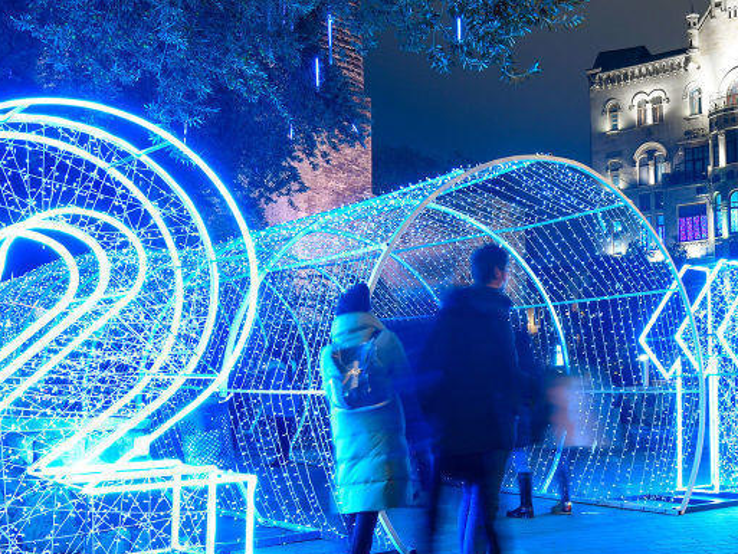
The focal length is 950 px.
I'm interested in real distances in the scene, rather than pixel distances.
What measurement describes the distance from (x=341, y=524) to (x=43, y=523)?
2469 millimetres

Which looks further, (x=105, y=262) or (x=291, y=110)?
(x=291, y=110)

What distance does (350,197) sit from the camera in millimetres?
28891

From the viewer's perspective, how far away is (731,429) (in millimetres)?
10474

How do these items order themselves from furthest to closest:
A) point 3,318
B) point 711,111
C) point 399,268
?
point 711,111 → point 399,268 → point 3,318

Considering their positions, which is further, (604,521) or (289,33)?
(289,33)

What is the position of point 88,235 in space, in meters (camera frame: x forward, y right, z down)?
(6.50, -1.83, -0.28)

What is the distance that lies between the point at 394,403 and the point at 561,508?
3.77m

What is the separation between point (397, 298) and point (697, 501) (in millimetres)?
8576

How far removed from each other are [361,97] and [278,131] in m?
2.31

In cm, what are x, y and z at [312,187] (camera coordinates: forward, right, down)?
(2783, -159, -260)

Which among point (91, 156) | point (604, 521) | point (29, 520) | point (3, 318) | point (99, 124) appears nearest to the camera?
point (91, 156)

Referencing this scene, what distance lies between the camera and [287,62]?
1257cm

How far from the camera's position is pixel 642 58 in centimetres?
5104

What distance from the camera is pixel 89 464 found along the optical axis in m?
6.65

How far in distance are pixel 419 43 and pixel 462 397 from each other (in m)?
6.69

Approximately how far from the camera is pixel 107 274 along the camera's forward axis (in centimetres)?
624

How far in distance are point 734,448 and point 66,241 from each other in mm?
10227

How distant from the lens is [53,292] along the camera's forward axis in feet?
46.9

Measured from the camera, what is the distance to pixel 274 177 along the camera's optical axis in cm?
1475

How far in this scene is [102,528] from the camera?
8.49 metres

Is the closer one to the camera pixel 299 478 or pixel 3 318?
pixel 299 478

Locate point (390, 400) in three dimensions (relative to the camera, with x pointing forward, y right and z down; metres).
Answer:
(5.95, 0.14, 0.77)
